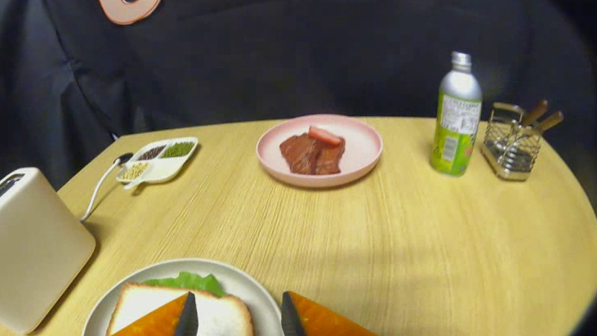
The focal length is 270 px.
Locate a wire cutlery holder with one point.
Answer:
[514, 142]

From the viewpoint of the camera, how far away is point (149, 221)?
0.349 m

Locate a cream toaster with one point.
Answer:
(11, 248)

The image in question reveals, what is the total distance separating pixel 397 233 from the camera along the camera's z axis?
0.285 m

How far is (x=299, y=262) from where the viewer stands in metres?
0.268

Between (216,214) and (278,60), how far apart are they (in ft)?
1.524

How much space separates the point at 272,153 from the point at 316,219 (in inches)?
7.18

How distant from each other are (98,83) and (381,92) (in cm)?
98.7

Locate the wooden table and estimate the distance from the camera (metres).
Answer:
(403, 252), 0.261 metres

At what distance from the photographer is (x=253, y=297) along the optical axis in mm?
217

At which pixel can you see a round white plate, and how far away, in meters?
[272,325], 0.185 meters

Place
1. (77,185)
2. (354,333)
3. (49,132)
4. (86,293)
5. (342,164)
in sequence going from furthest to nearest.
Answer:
(49,132), (77,185), (342,164), (86,293), (354,333)

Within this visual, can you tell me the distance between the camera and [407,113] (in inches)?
24.13

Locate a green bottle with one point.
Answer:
(456, 118)

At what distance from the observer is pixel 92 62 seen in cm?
72.9

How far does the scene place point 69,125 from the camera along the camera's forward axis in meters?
0.753

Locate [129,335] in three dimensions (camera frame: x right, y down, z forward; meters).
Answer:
(-0.066, 0.081, 0.074)

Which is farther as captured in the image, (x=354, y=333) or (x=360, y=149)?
(x=360, y=149)

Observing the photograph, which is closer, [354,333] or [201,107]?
[354,333]

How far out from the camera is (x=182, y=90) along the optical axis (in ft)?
2.465

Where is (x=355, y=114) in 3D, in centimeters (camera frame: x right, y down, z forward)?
(14.8, -15.5, 65.5)

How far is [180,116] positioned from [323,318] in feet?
2.886
